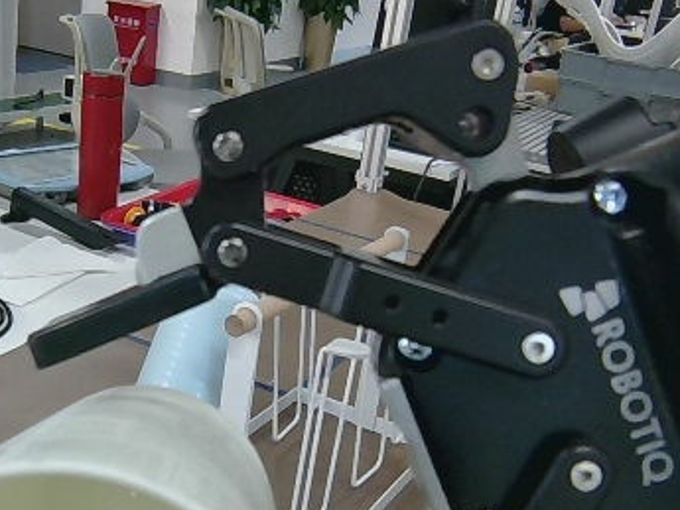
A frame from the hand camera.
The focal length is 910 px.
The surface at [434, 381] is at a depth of 17 cm.
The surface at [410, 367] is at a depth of 17 cm.
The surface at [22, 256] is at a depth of 119 cm.
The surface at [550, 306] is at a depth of 17 cm.
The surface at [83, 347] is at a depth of 17 cm.
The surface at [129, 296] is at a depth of 17 cm.
